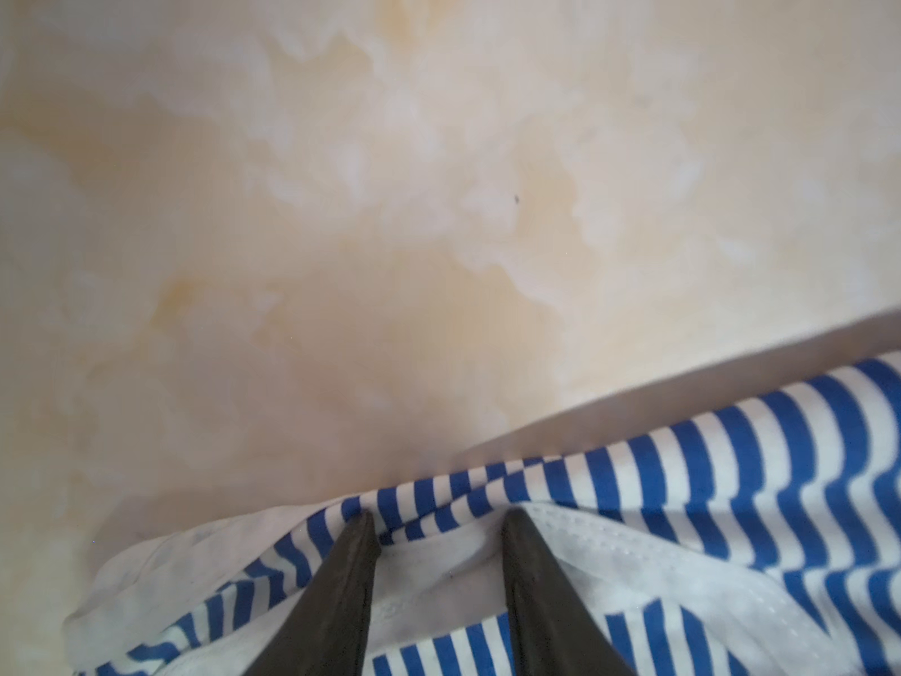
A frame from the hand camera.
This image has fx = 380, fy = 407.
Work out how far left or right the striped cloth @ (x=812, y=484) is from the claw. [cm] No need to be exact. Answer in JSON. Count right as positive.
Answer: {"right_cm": 8}
